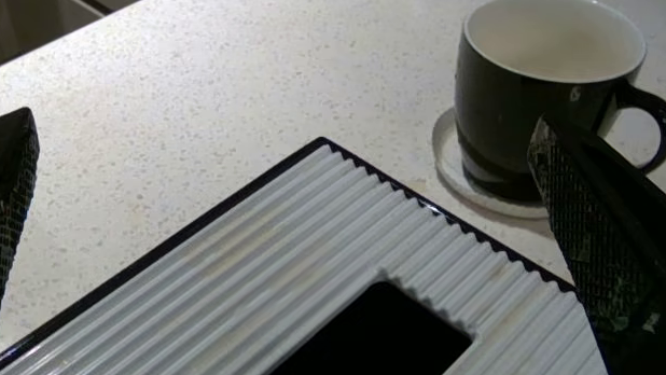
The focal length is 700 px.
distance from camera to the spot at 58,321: 7 inches
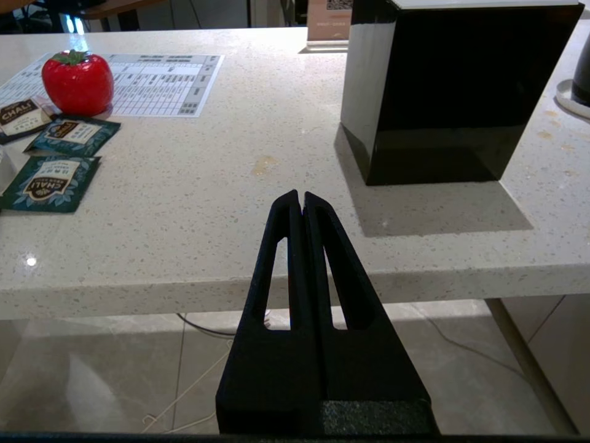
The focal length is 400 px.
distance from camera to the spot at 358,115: 15 inches
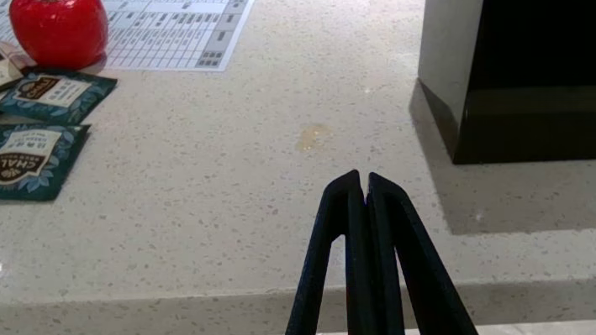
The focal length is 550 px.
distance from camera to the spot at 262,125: 16 inches
